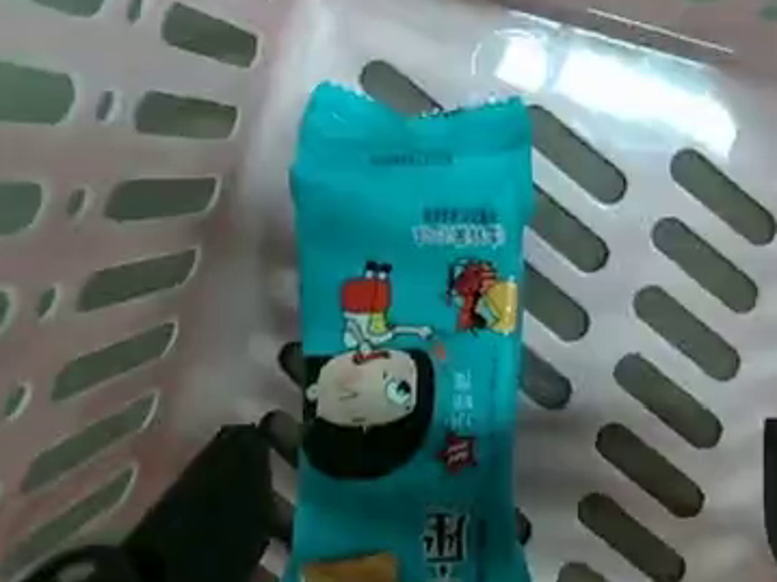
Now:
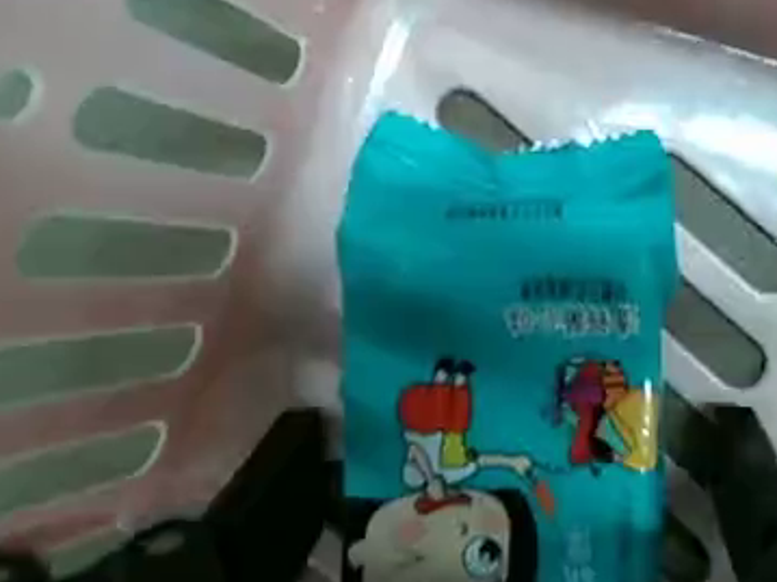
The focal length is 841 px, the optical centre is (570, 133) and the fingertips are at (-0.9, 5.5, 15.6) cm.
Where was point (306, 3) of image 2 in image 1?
[260, 6]
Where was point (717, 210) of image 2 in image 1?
[572, 147]
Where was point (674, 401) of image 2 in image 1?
[541, 282]
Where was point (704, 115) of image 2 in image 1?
[561, 78]
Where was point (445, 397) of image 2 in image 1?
[371, 287]
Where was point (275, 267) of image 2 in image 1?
[245, 200]
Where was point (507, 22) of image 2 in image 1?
[413, 9]
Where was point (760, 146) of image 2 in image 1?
[603, 99]
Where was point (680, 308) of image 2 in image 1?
[546, 216]
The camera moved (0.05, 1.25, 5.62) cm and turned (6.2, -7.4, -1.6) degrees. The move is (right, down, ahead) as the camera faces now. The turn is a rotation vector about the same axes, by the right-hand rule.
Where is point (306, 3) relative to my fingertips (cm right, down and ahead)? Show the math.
In image 1: (260, 6)
Lens distortion: small
Without the rotation = (260, 6) rotated by (-6.2, 7.4, 1.6) degrees = (383, 94)
Parallax in y = 94 - 3 = 91 px
Pixels from centre = 94 - 133 = -39 px
Depth = (focal length * move down - pixels from centre * move ahead) / parallax = (841 * 1.25 - (-39) * 5.62) / 91 = (1051.25 - (-219.18)) / 91 = 1270.43 / 91 = 14.0 cm
Right of the camera = (x - centre x) * depth / focal length = (306 - 570) * 14.0 / 841 = -4.4 cm
Down from the camera = (y - centre y) * depth / focal length = (3 - 133) * 14.0 / 841 = -2.2 cm
From the fingertips = (right, down, depth) - fingertips = (-4.4, -2.2, 14.0) - (-0.9, 5.5, 15.6) = (-3.5, -7.7, -1.6) cm
If I closed now, would that point be between the fingertips? no
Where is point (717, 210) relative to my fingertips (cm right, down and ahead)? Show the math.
In image 1: (572, 147)
Lens distortion: small
Without the rotation = (572, 147) rotated by (-6.2, 7.4, 1.6) degrees = (680, 241)
Parallax in x = 680 - 717 = -37 px
Pixels from centre = 680 - 570 = 110 px
Depth = (focal length * move right - pixels from centre * move ahead) / parallax = (841 * 0.05 - 110 * 5.62) / (-37) = (42.05 - 618.2) / (-37) = -576.15 / (-37) = 15.6 cm
Right of the camera = (x - centre x) * depth / focal length = (717 - 570) * 15.6 / 841 = 2.7 cm
Down from the camera = (y - centre y) * depth / focal length = (210 - 133) * 15.6 / 841 = 1.4 cm
From the fingertips = (right, down, depth) - fingertips = (2.7, 1.4, 15.6) - (-0.9, 5.5, 15.6) = (3.6, -4.1, 0.0) cm
If I closed now, would that point be between the fingertips? no
